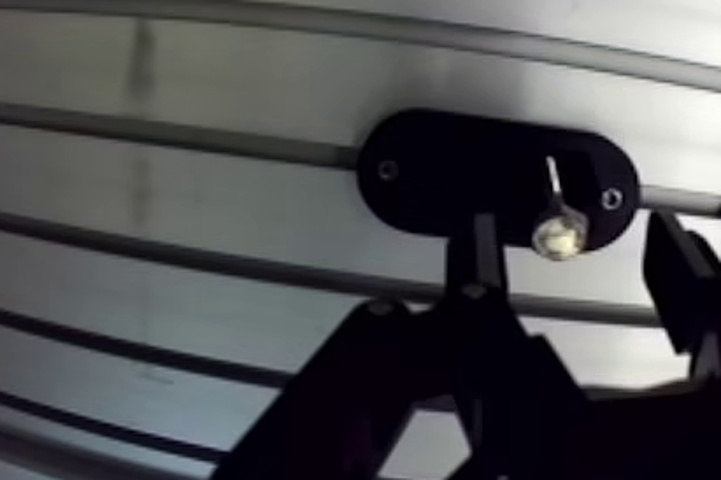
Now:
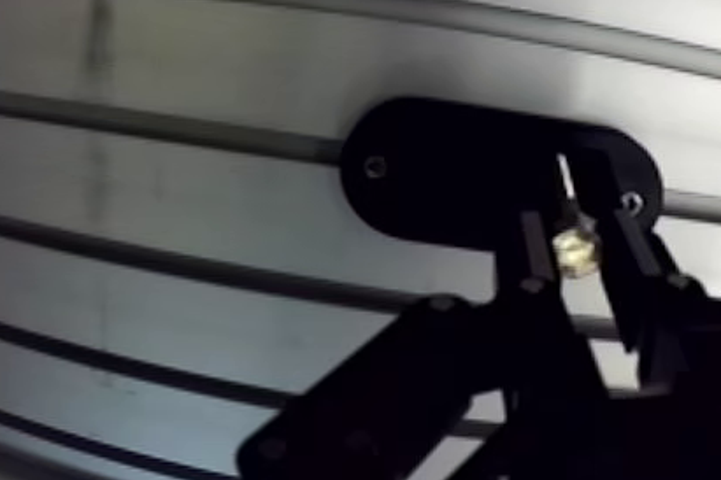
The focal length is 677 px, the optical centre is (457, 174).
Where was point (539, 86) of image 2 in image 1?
[530, 98]
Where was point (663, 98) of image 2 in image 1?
[642, 106]
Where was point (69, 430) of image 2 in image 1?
[108, 420]
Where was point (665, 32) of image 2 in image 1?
[642, 47]
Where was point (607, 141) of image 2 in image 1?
[590, 144]
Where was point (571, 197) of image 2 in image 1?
[557, 192]
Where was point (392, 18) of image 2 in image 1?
[403, 41]
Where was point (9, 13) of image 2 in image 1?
[57, 38]
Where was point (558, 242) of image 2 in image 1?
[545, 229]
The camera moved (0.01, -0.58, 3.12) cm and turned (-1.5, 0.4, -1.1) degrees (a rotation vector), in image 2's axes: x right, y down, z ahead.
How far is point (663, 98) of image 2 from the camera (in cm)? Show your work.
Match in image 1: (642, 106)
Lens distortion: too large to triangulate
Depth ≈ 21.5 cm
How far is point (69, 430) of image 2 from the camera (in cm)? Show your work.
Match in image 1: (108, 420)
Lens distortion: too large to triangulate
Depth ≈ 24.7 cm
